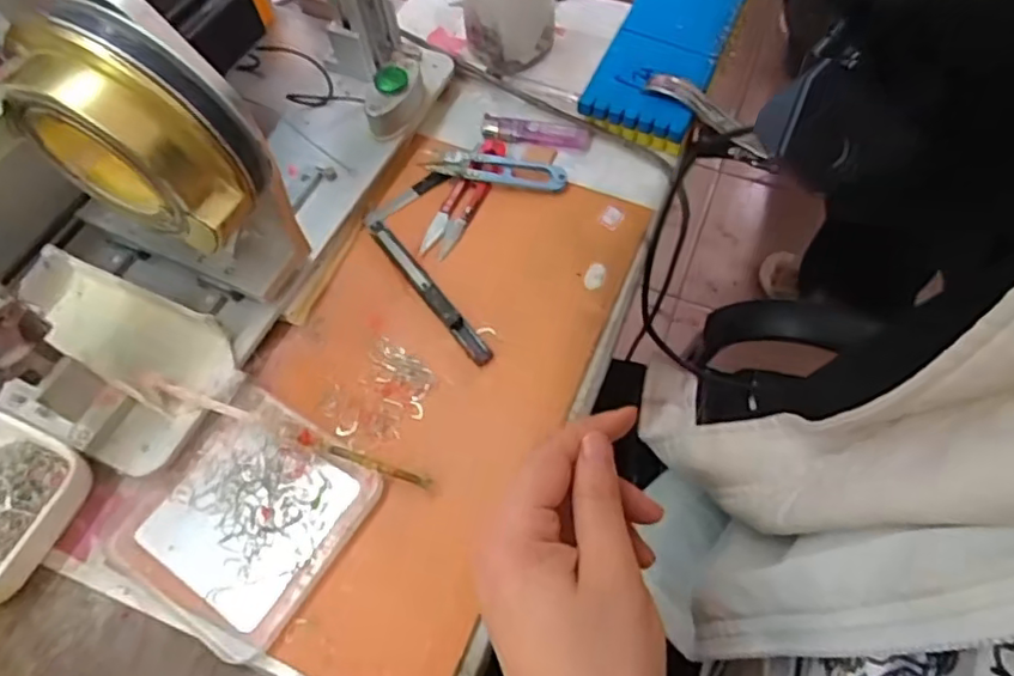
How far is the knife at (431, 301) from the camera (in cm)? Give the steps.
Opposite edges: (371, 223), (488, 363)
True size parallel to the image plane ≈ 11.5 cm
Apparent size = √((488 − 371)² + (363 − 223)²) = 182 px
Focal length ≈ 700 px
Distance from the camera = focal length × true size ÷ apparent size = 700 × 11.5 ÷ 182 = 44.2 cm
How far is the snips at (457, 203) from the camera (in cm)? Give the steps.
Opposite edges: (499, 141), (425, 256)
True size parallel to the image plane ≈ 9.3 cm
Apparent size = √((499 − 425)² + (256 − 141)²) = 137 px
Distance from the camera = focal length × true size ÷ apparent size = 700 × 9.3 ÷ 137 = 47.5 cm
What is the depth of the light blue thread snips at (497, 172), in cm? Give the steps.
Opposite edges: (429, 162), (567, 184)
True size parallel to the image plane ≈ 9.7 cm
Apparent size = √((567 − 429)² + (184 − 162)²) = 140 px
Distance from the camera = focal length × true size ÷ apparent size = 700 × 9.7 ÷ 140 = 48.5 cm
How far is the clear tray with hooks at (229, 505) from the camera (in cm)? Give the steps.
Opposite edges: (303, 421), (164, 605)
True size parallel to the image plane ≈ 11.9 cm
Apparent size = √((303 − 164)² + (605 − 421)²) = 231 px
Distance from the camera = focal length × true size ÷ apparent size = 700 × 11.9 ÷ 231 = 36.1 cm
